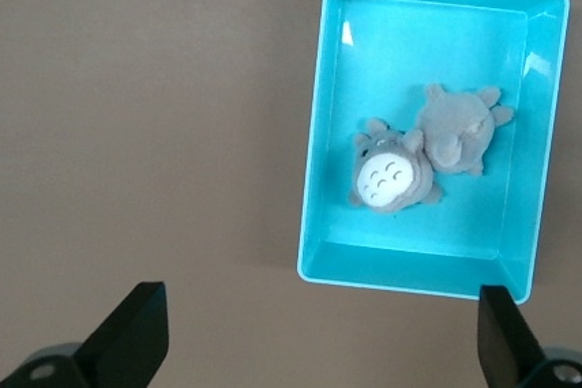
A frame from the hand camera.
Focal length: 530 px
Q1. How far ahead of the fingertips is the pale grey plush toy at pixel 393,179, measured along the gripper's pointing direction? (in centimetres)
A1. 40.4 centimetres

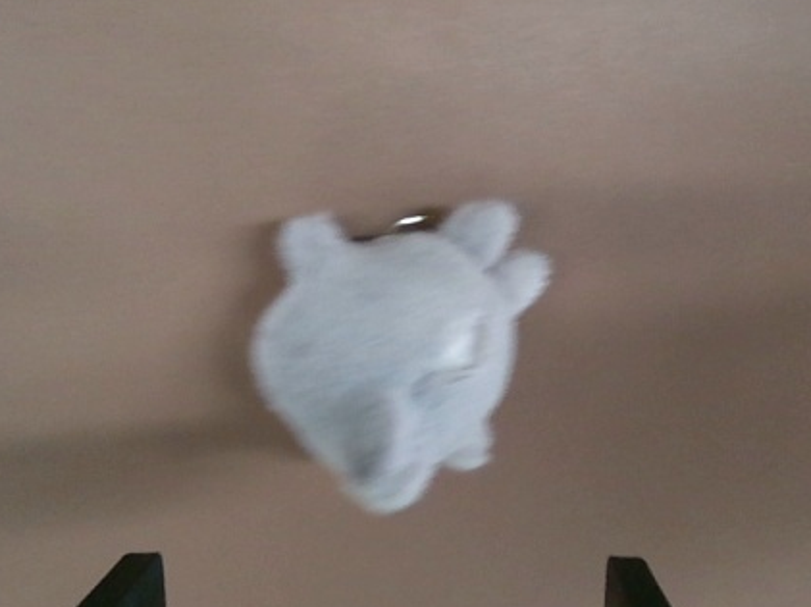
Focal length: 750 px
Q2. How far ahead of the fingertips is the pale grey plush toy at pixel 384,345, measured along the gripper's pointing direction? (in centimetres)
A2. 7.6 centimetres

